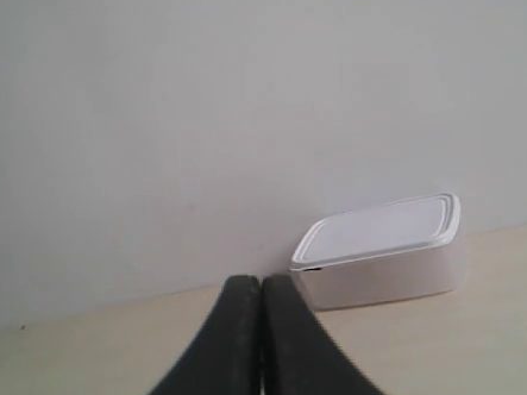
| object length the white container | 7.7 inches |
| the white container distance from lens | 25.0 inches |
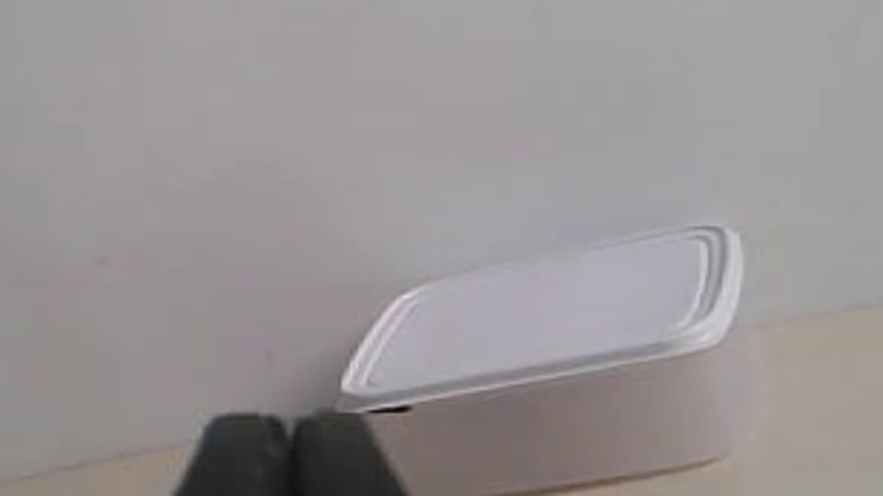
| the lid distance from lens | 26.6 inches |
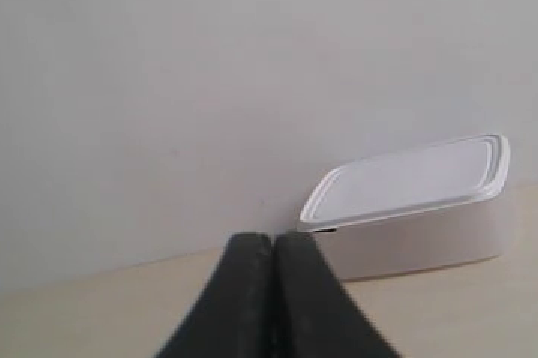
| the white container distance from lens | 25.1 inches |
